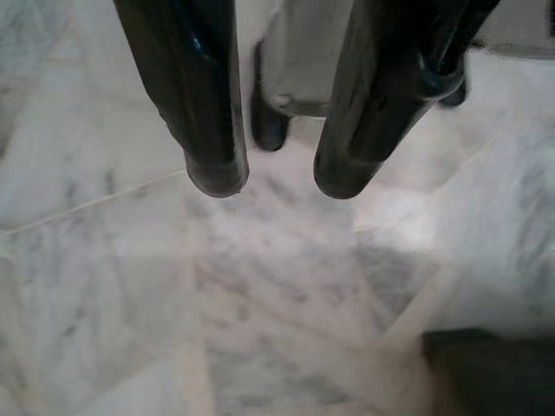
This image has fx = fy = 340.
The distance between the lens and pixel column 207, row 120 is 2.5 inches.
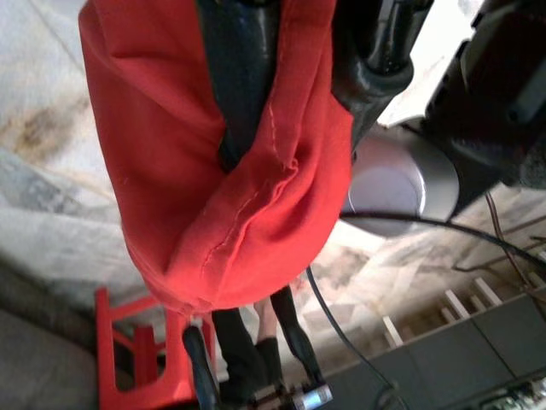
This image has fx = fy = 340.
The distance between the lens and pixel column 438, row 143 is 9.6 inches.
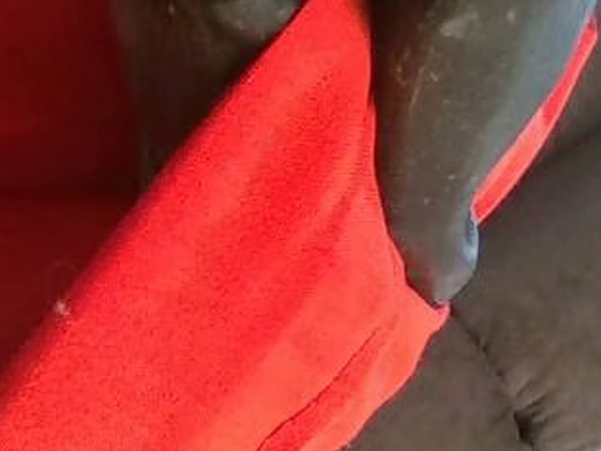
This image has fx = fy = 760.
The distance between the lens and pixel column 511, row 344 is 24.5 inches.
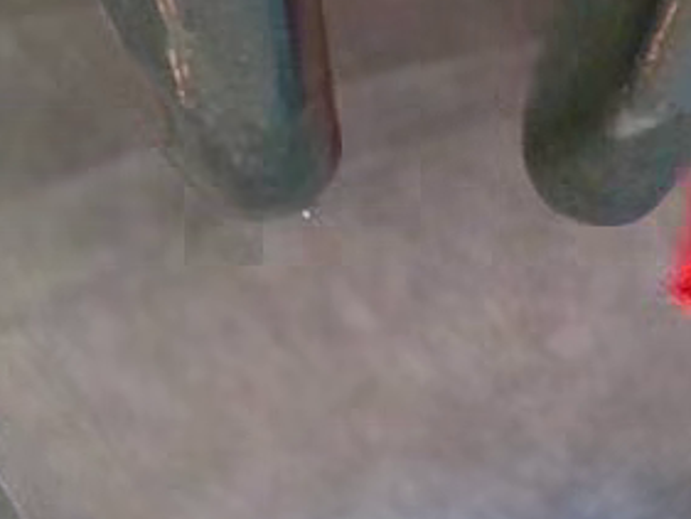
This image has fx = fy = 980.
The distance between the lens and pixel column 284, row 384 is 16.9 inches.
